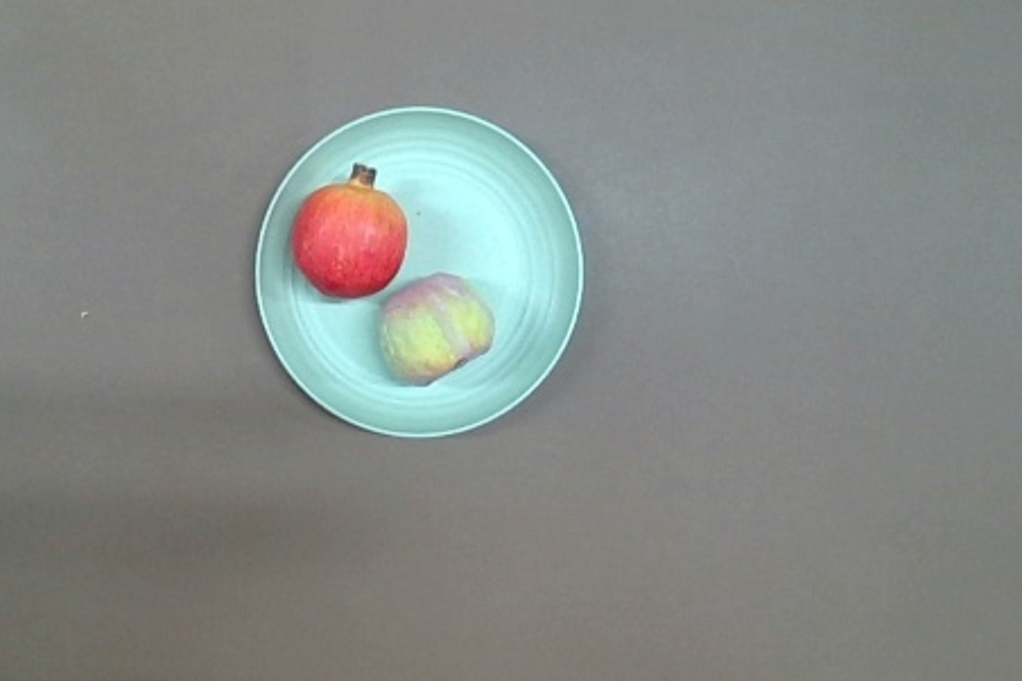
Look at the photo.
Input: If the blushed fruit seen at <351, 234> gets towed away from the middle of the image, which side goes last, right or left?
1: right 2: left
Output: 1
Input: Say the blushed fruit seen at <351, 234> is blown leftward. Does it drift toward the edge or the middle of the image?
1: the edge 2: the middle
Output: 1
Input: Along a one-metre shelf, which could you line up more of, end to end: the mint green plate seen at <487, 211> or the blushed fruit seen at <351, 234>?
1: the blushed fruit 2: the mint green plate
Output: 1
